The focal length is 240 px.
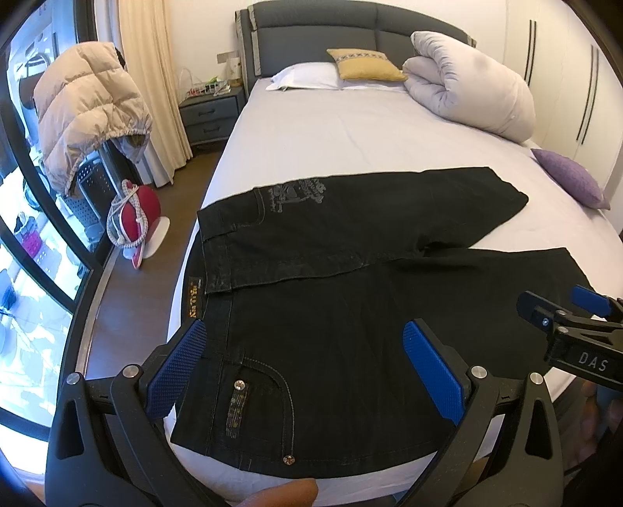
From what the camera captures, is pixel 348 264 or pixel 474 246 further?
pixel 474 246

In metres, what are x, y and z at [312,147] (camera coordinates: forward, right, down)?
(0.522, 0.013, -0.253)

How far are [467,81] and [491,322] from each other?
968 millimetres

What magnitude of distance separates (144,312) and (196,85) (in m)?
1.769

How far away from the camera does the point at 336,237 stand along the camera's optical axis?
24.2 centimetres

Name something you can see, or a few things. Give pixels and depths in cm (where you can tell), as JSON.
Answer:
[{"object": "purple cushion", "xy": [568, 178]}, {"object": "white bed", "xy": [331, 148], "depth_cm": 51.8}, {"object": "rolled white duvet", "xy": [474, 85], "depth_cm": 61.0}, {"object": "nightstand", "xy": [210, 113], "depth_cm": 139.4}, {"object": "garment steamer", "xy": [134, 217], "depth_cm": 87.2}, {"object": "yellow cushion", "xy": [361, 64], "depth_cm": 102.0}]

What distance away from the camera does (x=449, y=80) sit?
25.10 inches

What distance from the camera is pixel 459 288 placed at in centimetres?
23.5

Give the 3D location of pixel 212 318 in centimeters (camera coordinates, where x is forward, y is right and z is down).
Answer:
(17.0, -7.1, 4.7)

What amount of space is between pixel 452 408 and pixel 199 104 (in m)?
1.869

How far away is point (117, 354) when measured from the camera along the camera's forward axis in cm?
72.4

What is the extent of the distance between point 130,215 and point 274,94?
874mm

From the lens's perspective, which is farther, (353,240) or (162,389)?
(353,240)

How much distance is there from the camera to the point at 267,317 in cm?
17.5

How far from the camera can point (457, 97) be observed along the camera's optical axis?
0.657m

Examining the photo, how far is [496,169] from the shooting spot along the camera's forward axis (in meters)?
0.516

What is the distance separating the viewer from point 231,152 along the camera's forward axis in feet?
1.718

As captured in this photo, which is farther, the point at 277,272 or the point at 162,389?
the point at 277,272
